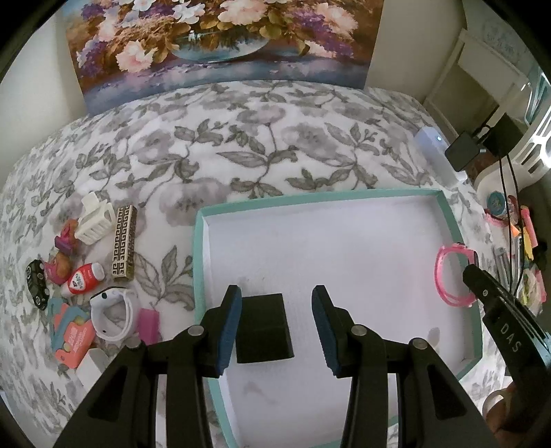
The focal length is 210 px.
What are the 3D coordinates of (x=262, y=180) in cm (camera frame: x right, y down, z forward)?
(-1.3, -6.1, 22.4)

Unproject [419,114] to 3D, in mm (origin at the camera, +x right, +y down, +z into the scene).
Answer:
(325, -274, 331)

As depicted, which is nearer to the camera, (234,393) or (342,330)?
(342,330)

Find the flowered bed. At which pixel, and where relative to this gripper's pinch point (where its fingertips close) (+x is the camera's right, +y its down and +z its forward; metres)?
(241,152), offset (-0.040, -0.136, 0.106)

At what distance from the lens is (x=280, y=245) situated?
195 mm

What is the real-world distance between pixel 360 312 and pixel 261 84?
377 millimetres

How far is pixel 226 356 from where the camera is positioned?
0.08m

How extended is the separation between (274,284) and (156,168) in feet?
0.64

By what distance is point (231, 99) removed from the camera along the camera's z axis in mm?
280

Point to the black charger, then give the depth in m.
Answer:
(263, 327), 0.141 m

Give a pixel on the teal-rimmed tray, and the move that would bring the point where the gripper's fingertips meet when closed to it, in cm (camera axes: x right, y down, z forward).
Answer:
[199,262], offset (-6.0, -1.4, 3.2)

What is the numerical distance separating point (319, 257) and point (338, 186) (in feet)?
0.29

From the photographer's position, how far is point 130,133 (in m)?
0.25

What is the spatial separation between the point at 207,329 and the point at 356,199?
18.3 cm

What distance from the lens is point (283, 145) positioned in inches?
9.66

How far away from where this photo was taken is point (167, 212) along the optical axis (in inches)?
7.98

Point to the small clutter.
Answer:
(86,276)

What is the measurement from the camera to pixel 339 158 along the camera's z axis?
0.806ft

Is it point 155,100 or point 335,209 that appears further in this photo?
point 155,100

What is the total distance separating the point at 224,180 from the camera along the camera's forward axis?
22.1 cm

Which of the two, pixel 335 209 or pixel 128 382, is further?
pixel 335 209
